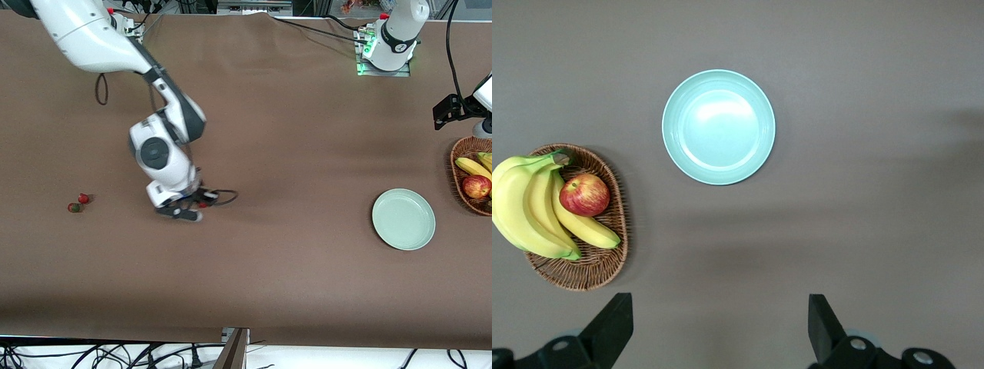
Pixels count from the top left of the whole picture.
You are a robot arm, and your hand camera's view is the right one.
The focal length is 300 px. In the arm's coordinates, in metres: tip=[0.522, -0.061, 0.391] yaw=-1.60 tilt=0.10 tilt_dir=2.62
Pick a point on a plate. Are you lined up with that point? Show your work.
Plate: pixel (719, 127)
Going straight down, the gripper lands at: (745, 183)
Error right in the picture ~ -0.044 m
Error up in the picture ~ 0.104 m
Picture right, in the arm's axes = (cos(yaw), sin(yaw)) = (cos(-1.60), sin(-1.60)) = (-0.029, -1.000)
Picture up, in the arm's axes = (-sin(yaw), cos(yaw)) = (1.000, -0.029)
Move = error right * picture right + error up * picture up = -0.044 * (-0.029, -1.000) + 0.104 * (1.000, -0.029) = (0.105, 0.041) m
Goal = tip + move = (0.522, -0.061) + (0.105, 0.041) = (0.627, -0.020) m
Distance to move = sqrt(0.105**2 + 0.041**2) = 0.113 m
Lined up (within 0.02 m)? 0.113 >= 0.02, so no
